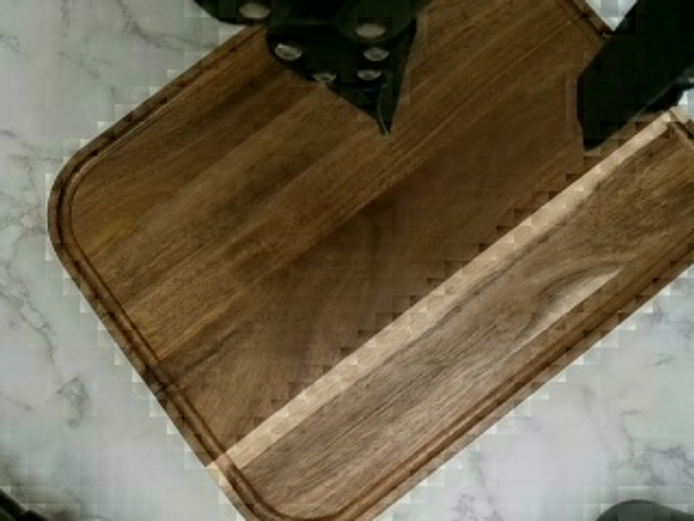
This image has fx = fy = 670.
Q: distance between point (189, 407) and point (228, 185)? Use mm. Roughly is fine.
149
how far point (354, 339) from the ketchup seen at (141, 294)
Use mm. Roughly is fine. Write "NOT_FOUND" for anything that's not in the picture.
NOT_FOUND
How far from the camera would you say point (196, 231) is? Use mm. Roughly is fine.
455
